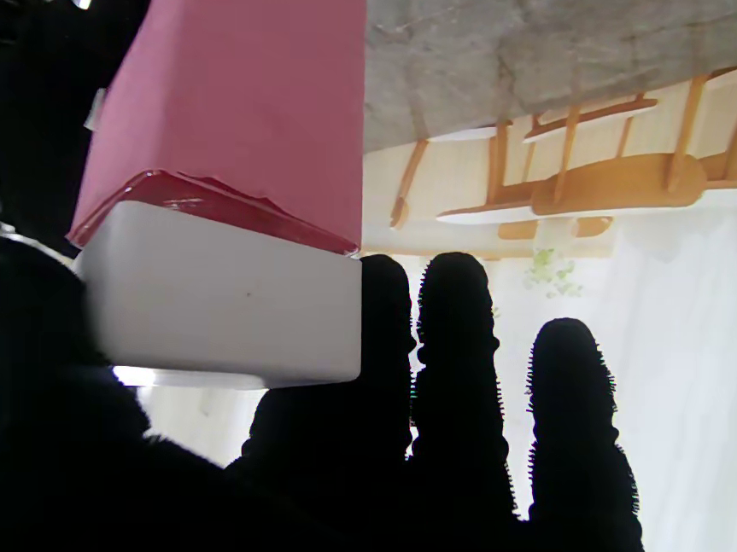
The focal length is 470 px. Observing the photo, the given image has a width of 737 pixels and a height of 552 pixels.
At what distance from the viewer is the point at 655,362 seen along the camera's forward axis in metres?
0.386

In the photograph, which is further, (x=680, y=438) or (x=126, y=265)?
(x=680, y=438)

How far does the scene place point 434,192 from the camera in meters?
0.681

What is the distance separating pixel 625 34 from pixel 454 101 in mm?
197

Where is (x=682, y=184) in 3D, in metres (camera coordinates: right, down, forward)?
(0.272, -0.079, 0.410)

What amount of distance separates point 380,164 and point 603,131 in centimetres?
36.1

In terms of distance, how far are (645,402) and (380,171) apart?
0.521 metres

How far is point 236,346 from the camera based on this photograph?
79 millimetres

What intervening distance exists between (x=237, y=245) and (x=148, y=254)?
0.015m

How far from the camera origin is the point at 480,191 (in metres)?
0.620

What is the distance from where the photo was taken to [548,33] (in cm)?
37.2

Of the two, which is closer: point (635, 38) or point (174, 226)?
point (174, 226)

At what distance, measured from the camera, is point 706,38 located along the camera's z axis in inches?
14.28

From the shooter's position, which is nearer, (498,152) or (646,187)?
(646,187)

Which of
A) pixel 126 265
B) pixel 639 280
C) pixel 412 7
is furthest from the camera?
pixel 639 280

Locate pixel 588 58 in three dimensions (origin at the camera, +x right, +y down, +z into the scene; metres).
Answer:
(0.189, -0.187, 0.409)

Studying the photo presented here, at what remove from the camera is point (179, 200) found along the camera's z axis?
8.3cm

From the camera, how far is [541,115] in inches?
21.62

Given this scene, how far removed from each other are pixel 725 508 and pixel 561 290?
220 mm

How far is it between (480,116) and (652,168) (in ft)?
0.697

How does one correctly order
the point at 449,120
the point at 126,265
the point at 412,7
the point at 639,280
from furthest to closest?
the point at 449,120, the point at 639,280, the point at 412,7, the point at 126,265

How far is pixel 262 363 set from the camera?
0.081 m

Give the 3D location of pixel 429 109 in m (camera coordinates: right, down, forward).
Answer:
(0.073, -0.199, 0.566)
